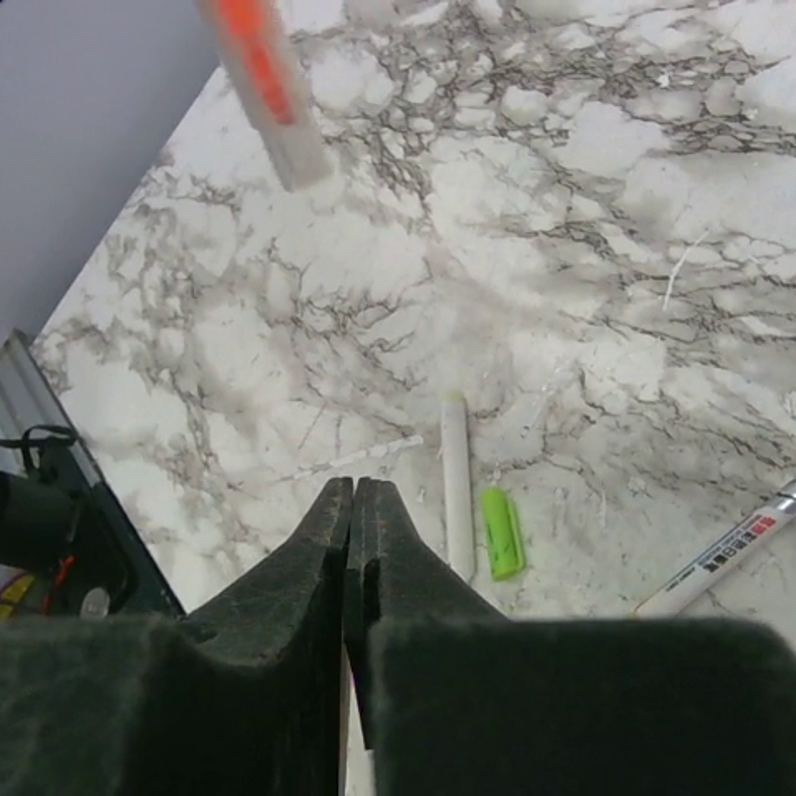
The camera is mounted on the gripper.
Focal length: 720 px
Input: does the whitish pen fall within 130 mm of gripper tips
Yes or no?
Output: no
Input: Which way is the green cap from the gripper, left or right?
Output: right
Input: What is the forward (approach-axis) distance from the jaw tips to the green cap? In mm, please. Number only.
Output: 79
